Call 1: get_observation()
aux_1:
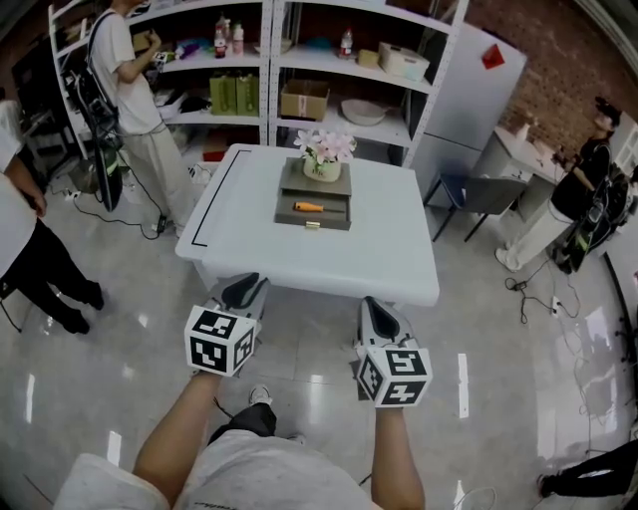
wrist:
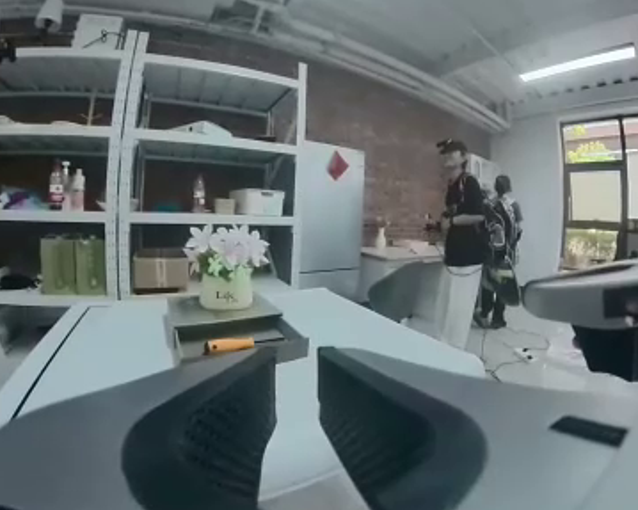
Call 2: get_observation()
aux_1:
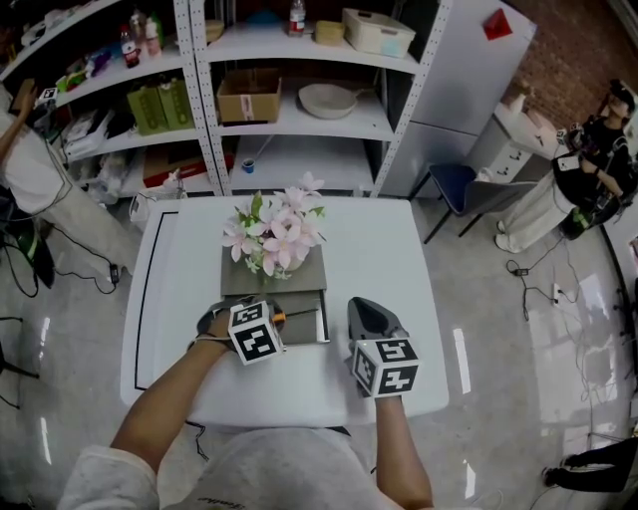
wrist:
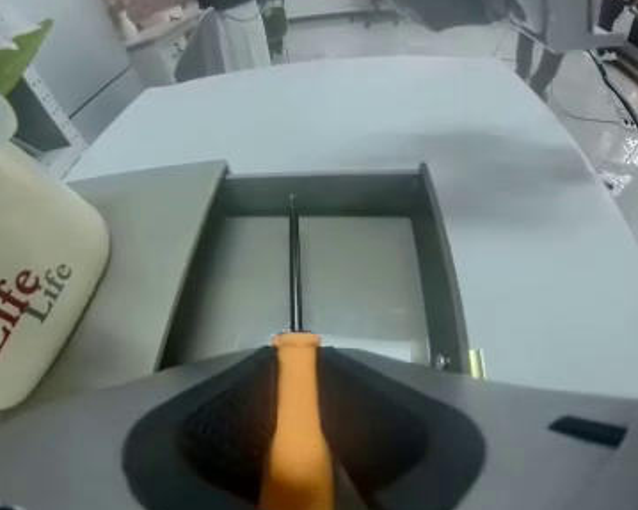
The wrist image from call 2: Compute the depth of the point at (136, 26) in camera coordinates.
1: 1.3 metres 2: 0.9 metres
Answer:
1: 1.3 metres
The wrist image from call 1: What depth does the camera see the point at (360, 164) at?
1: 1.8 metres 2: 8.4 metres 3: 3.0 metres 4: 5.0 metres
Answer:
1: 1.8 metres
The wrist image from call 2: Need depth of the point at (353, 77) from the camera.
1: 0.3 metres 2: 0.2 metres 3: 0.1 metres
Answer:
1: 0.3 metres
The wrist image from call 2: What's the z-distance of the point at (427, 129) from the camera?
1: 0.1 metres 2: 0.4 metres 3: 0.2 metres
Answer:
3: 0.2 metres
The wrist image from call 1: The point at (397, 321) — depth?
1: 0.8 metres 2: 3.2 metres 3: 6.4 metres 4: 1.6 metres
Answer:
4: 1.6 metres
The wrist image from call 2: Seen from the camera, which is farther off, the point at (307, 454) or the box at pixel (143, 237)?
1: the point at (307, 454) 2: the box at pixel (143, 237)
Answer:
2: the box at pixel (143, 237)
